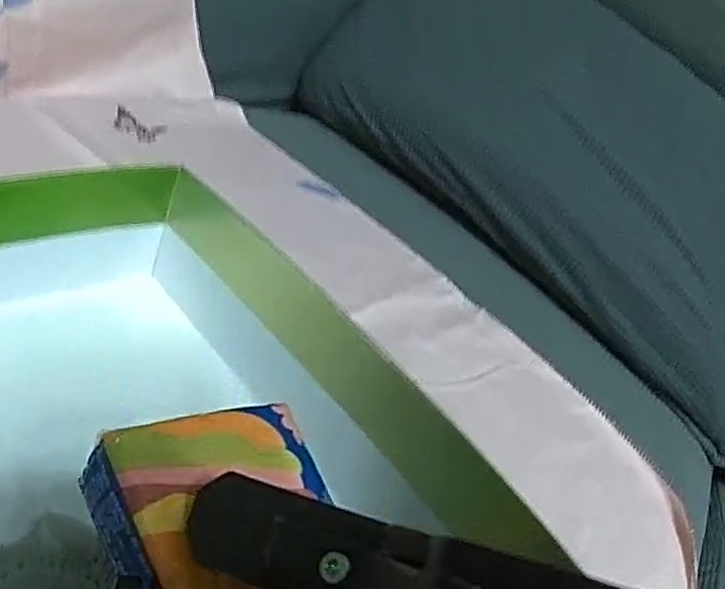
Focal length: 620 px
Is pixel (176, 113) at a shallower depth than pixel (332, 482)? (Y/N)
N.
Quick one: pixel (613, 387) or pixel (535, 380), which is farther out from the camera?
It would be pixel (613, 387).
Estimate the distance from the camera to pixel (382, 386).
The depth is 23.5 centimetres.
Am I right that pixel (644, 452) is closer to the camera than pixel (126, 353), or not? (Y/N)
N.
Give me the direct distance from pixel (332, 482) to pixel (382, 386).
I get 5.6 centimetres.
